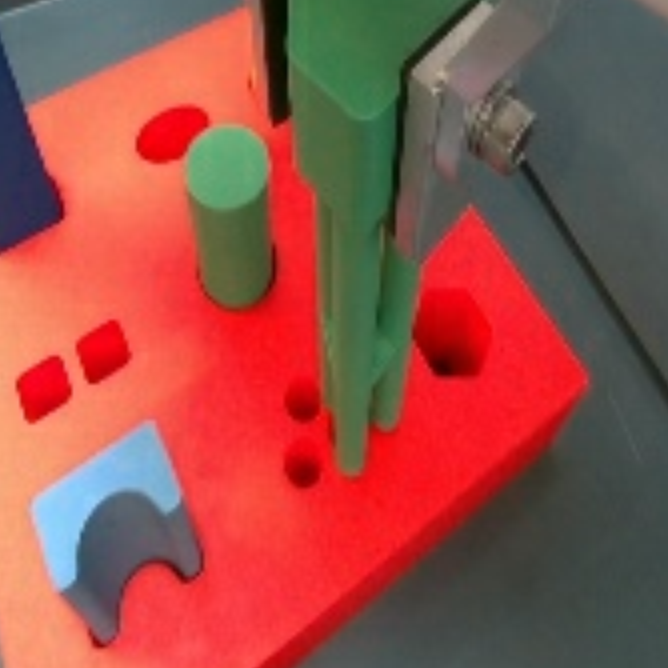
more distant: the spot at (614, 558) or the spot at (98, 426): spot at (614, 558)
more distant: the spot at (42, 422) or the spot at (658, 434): spot at (658, 434)
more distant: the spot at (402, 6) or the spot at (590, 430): spot at (590, 430)
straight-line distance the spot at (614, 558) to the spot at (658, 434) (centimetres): 5.7
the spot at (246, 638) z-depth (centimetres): 21.8
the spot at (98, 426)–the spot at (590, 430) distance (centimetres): 22.8
